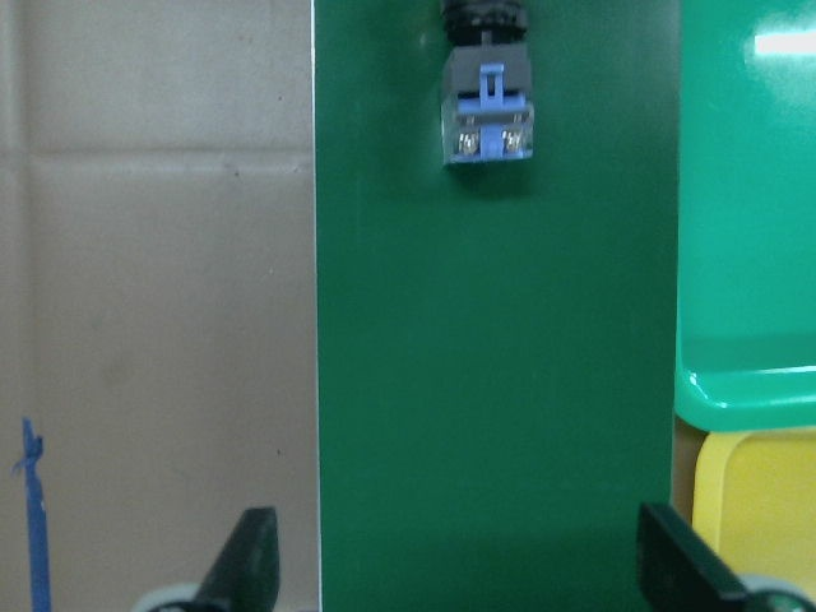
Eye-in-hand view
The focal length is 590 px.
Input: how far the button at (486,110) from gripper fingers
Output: About 14.6 cm.
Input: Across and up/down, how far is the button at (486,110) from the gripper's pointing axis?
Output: 1.6 cm right; 12.6 cm up.
